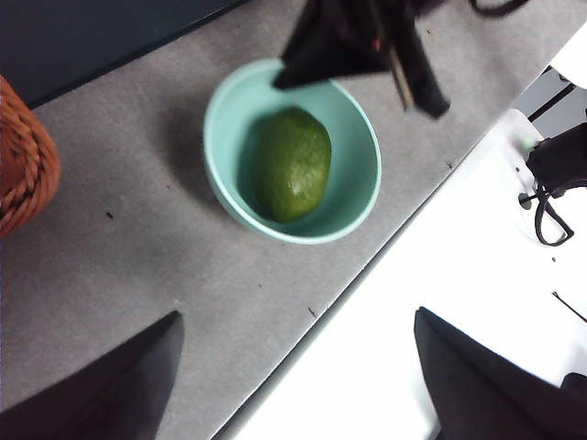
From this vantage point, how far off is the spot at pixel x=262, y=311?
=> 11.9 in
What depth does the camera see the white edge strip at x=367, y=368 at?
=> 12.8 in
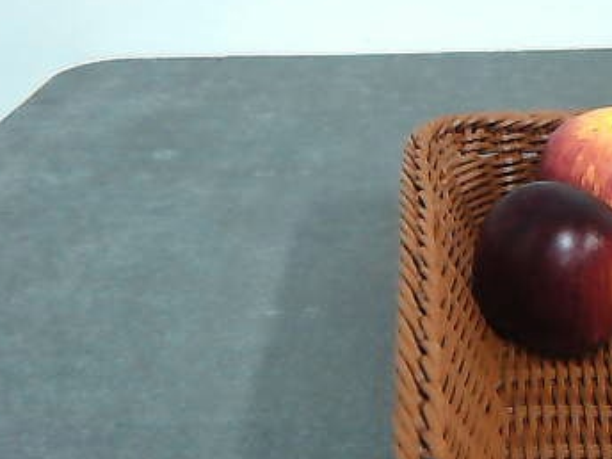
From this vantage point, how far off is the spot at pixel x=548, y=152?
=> 13.8 in
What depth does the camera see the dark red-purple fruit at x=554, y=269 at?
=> 11.2 in
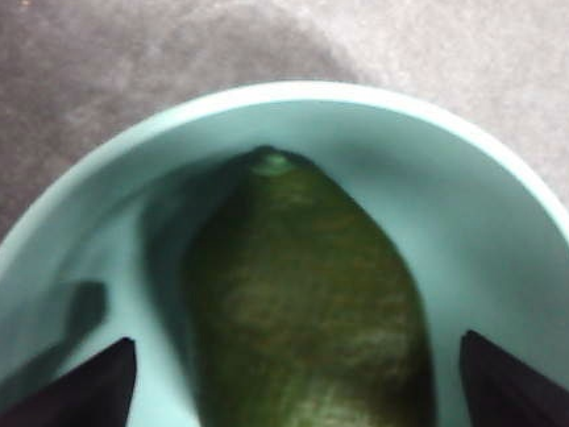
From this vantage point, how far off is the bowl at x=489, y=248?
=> 5.2 in
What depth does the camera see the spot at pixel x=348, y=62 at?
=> 6.3 in
